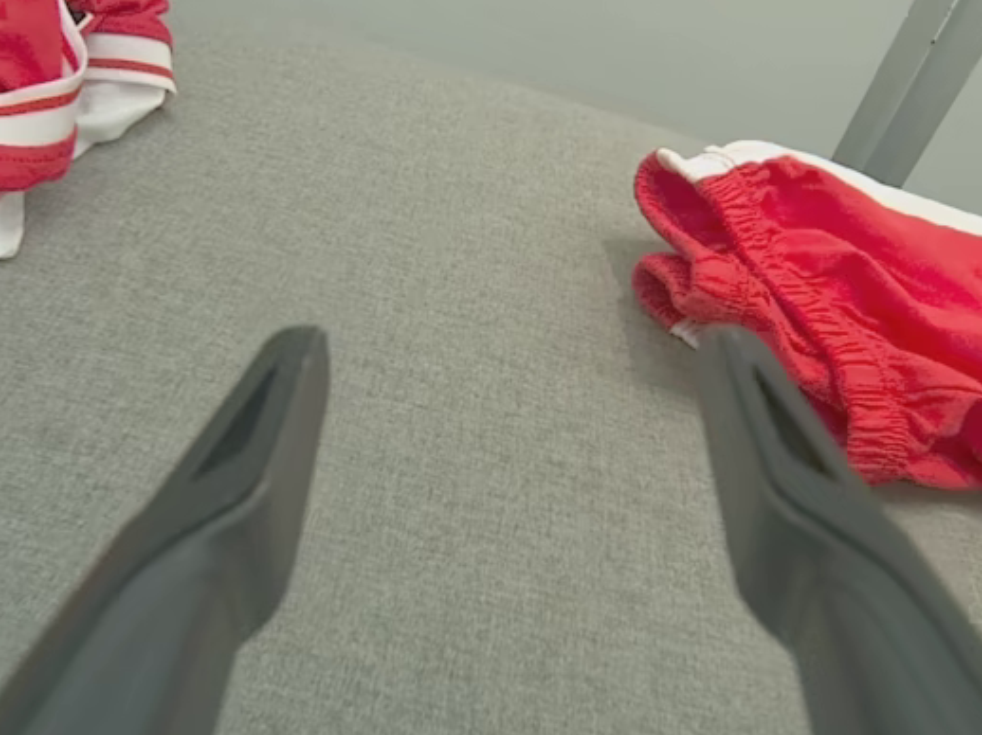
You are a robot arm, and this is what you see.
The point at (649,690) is 0.0 cm above the table.
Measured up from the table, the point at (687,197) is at 3.1 cm.
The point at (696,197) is 3.3 cm above the table.
